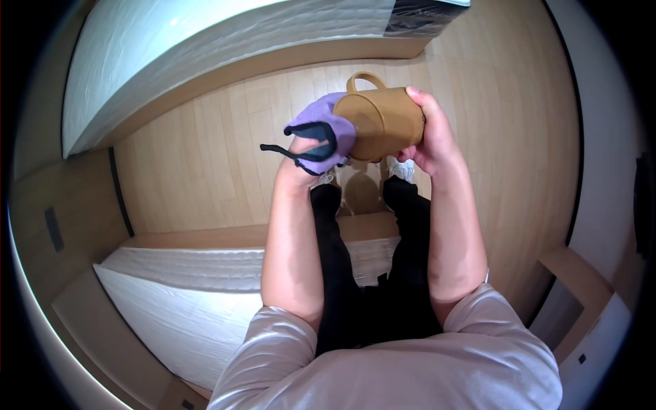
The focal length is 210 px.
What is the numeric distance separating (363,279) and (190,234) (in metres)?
1.092

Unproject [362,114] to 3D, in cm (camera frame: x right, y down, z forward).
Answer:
(3.4, -9.7, 20.6)

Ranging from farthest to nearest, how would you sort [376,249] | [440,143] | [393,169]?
[393,169]
[376,249]
[440,143]

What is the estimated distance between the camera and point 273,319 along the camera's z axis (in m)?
0.278

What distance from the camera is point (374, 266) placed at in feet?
1.708

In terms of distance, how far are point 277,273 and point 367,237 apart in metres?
0.477

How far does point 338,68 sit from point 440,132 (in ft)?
2.180

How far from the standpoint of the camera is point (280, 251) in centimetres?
29.9

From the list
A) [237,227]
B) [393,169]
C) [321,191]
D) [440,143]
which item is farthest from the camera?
[237,227]

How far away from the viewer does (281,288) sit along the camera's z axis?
0.985ft

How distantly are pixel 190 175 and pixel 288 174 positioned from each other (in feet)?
3.053

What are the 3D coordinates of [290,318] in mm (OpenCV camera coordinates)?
(-62, 174, 290)

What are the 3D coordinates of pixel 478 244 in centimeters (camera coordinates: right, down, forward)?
(22.2, 5.9, 25.7)

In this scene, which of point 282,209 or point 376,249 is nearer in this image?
point 282,209

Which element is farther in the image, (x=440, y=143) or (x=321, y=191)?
(x=321, y=191)

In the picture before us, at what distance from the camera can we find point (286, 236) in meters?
0.296

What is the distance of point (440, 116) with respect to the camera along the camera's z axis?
212 millimetres

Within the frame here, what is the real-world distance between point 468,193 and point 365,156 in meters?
0.157

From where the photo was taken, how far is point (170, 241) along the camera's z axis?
1117 mm

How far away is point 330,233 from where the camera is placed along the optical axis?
511mm

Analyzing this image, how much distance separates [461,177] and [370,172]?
2.047 feet

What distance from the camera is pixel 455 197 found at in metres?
0.254
